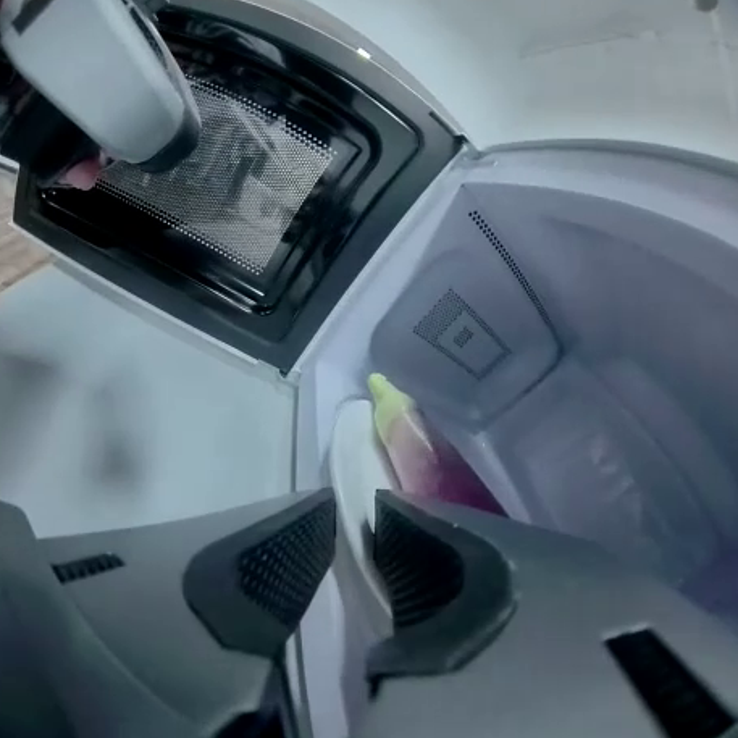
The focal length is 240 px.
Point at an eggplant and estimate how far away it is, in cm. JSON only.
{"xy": [417, 443], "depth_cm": 13.9}
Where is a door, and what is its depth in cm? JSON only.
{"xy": [220, 167], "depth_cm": 12.9}
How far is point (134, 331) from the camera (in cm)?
16.3
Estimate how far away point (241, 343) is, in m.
0.201
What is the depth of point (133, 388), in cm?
13.6
